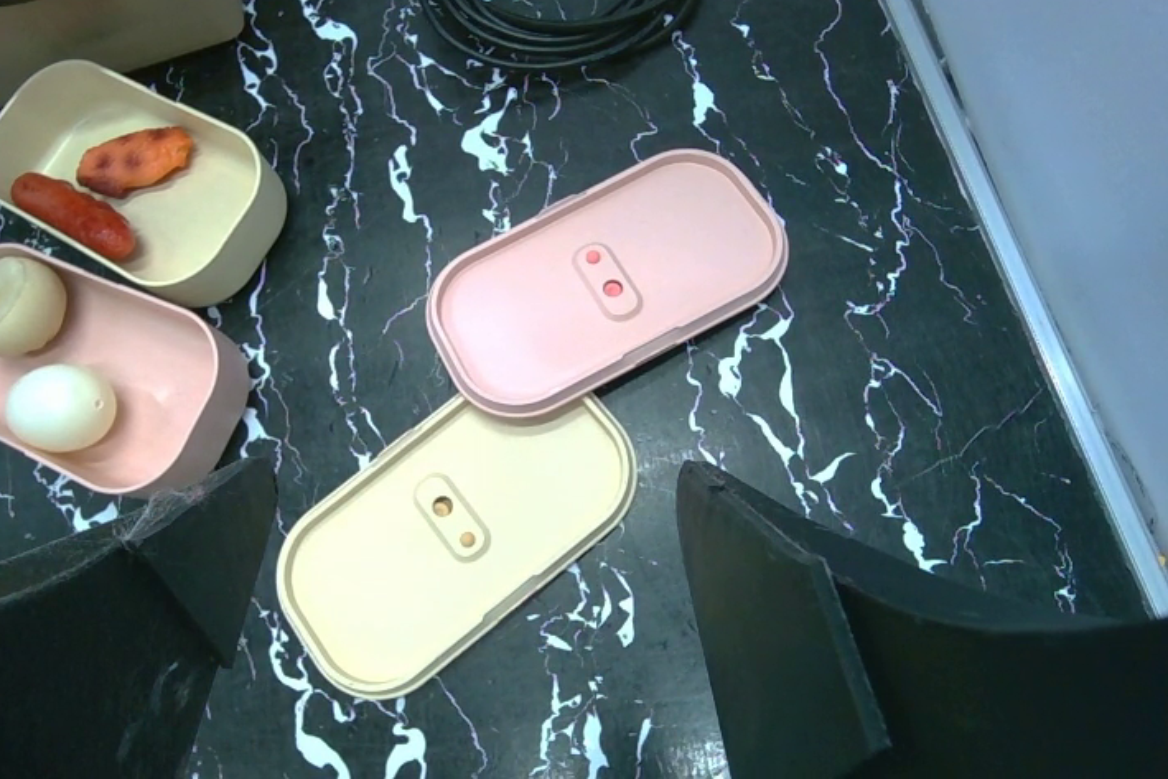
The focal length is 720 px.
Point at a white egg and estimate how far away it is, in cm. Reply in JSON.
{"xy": [61, 401], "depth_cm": 36.6}
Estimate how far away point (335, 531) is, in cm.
36.3
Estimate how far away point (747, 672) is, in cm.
10.7
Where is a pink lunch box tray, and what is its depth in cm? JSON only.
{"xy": [648, 256], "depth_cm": 37.5}
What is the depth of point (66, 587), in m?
0.080
